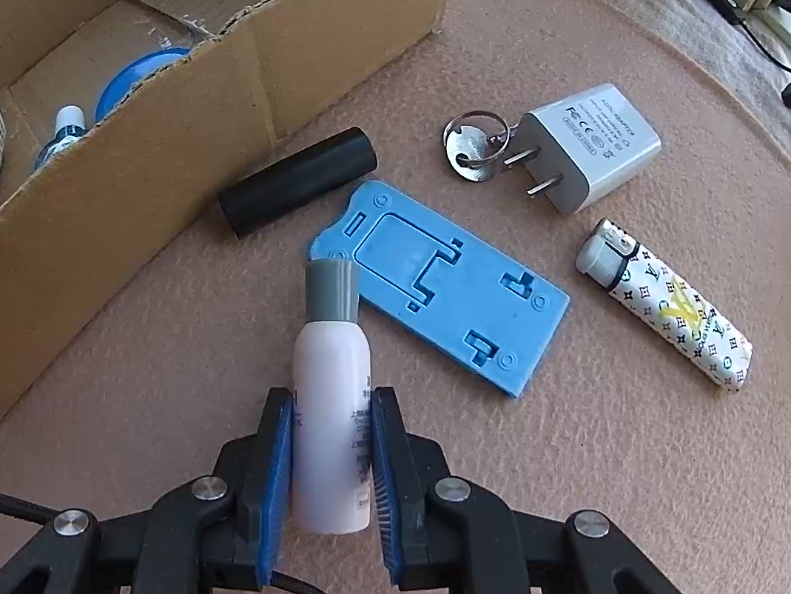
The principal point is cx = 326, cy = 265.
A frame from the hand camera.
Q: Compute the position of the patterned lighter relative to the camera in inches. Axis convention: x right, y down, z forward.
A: [3.6, -0.3, 5.1]
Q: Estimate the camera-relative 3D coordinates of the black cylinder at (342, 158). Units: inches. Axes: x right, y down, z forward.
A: [0.1, -1.6, 5.6]
